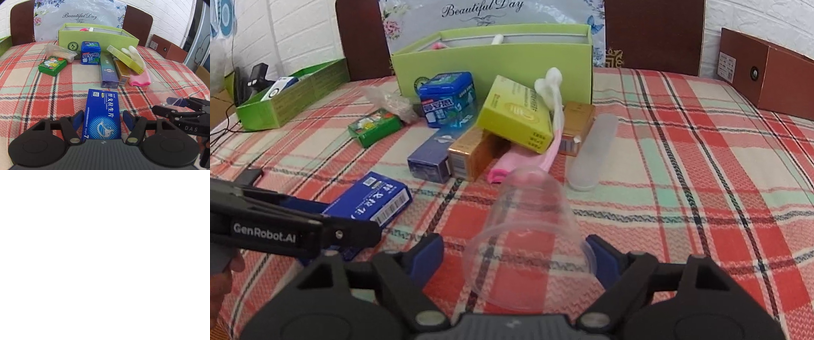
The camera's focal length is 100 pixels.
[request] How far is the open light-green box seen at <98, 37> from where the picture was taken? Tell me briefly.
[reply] 27.3 centimetres or so.
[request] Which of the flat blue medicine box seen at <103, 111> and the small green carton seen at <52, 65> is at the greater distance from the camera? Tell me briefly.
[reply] The small green carton.
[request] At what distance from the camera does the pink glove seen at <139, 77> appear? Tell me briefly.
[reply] Maybe 25.8 centimetres.
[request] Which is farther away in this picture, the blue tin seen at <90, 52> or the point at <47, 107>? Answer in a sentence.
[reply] It's the blue tin seen at <90, 52>.
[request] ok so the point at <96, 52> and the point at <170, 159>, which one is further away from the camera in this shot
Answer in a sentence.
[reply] It's the point at <96, 52>.
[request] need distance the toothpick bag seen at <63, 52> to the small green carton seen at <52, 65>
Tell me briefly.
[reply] 4.8 centimetres
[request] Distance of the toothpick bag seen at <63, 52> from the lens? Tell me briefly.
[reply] 23.5 centimetres or so.
